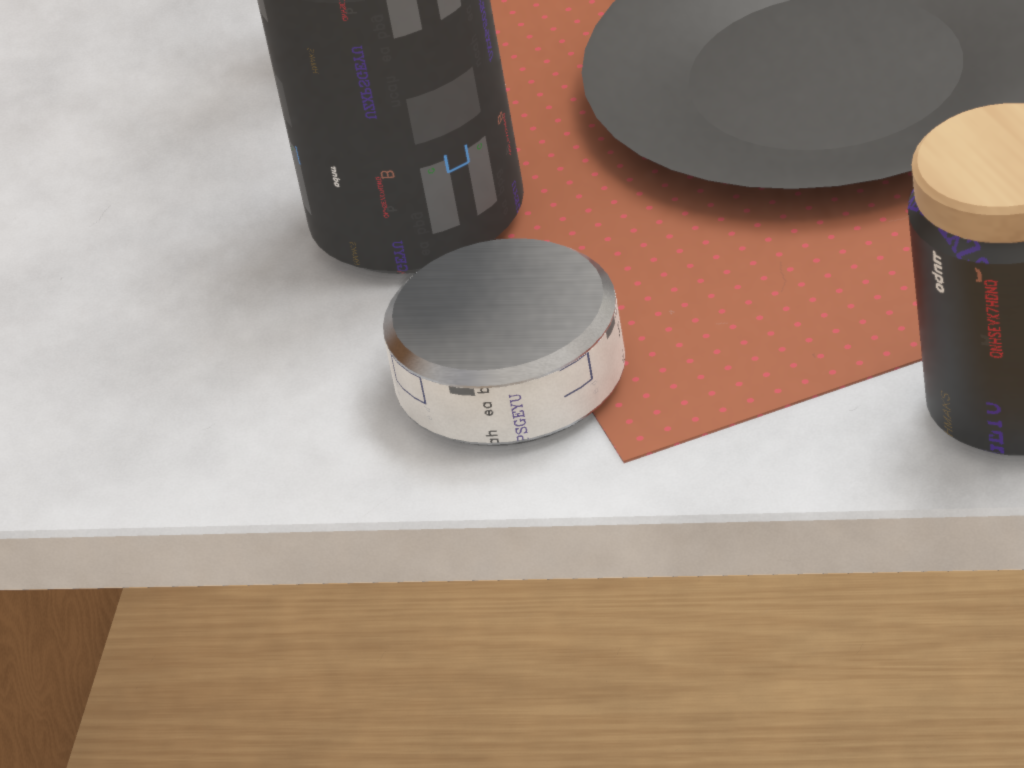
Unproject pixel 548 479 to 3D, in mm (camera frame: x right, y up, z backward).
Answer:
(13, -34, -1256)

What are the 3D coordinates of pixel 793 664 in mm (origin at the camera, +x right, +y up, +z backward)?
(182, -181, -2295)

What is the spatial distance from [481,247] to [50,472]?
17.8 cm

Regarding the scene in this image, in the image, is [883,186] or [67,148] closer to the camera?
[883,186]

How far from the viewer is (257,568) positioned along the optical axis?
4.171 ft

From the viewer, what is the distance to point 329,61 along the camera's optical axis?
1297 mm

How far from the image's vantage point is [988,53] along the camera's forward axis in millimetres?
1405

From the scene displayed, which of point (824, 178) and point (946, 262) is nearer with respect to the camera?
point (946, 262)

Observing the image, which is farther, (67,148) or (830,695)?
(830,695)

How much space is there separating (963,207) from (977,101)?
21.9 cm

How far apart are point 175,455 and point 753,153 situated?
257 millimetres

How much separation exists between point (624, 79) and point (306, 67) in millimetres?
167

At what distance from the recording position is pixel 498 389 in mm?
1251

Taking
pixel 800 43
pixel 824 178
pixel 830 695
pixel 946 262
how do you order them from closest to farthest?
pixel 946 262 < pixel 824 178 < pixel 800 43 < pixel 830 695

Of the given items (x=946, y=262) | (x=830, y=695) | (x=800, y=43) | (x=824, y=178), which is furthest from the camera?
(x=830, y=695)

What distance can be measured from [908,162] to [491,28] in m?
0.17

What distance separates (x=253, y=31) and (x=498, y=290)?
0.911ft

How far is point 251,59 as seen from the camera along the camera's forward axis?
1498mm

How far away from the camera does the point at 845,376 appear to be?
50.19 inches

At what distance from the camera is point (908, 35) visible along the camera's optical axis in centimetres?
143.1

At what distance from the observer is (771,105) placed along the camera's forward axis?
140.7 centimetres

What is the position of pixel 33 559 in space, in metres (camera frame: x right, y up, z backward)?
(-0.173, -0.063, -1.283)

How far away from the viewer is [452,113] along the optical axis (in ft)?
4.33
